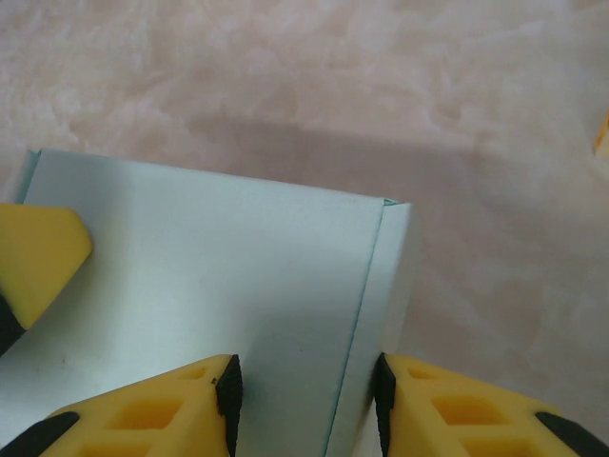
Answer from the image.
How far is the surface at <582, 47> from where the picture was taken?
0.169 m

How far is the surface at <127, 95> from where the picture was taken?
0.290 m

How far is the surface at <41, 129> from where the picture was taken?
0.322 m

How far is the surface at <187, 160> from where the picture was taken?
0.241 m

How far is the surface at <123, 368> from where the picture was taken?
0.108 m

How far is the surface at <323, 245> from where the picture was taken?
0.094 m

